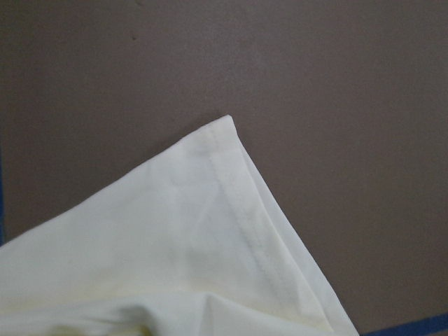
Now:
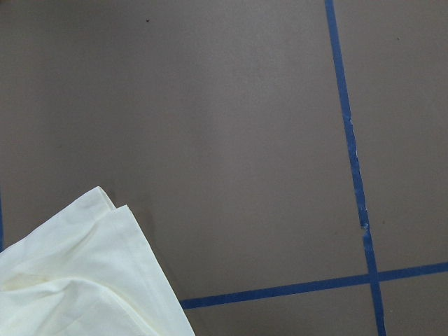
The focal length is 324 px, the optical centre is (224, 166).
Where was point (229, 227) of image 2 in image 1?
[429, 203]
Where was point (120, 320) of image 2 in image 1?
out of view
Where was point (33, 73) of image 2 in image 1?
out of view
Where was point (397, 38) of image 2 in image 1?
out of view
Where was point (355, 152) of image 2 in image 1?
out of view
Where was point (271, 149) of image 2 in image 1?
out of view
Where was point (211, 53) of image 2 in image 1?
out of view
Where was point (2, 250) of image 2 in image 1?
[8, 244]
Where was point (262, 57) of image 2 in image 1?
out of view
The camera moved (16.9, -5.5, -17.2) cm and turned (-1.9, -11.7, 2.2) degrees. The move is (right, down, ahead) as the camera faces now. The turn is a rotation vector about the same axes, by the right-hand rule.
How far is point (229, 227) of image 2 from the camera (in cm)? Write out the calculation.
In image 1: (429, 203)
Lens distortion: small
Without the rotation = (429, 203) rotated by (1.9, 11.7, -2.2) degrees = (538, 187)
Shift in x = 538 − 229 = 309 px
Pixels from centre = 538 − 224 = 314 px
Depth = (focal length × move right − pixels from centre × move ahead) ÷ shift = (324 × 16.9 − 314 × (-17.2)) ÷ 309 = (5475.6 − (-5400.8)) ÷ 309 = 10876.4 ÷ 309 = 35.2 cm
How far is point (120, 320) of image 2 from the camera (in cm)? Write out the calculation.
In image 1: out of view, so can't triangulate
Depth by eye ≈ 32.5 cm
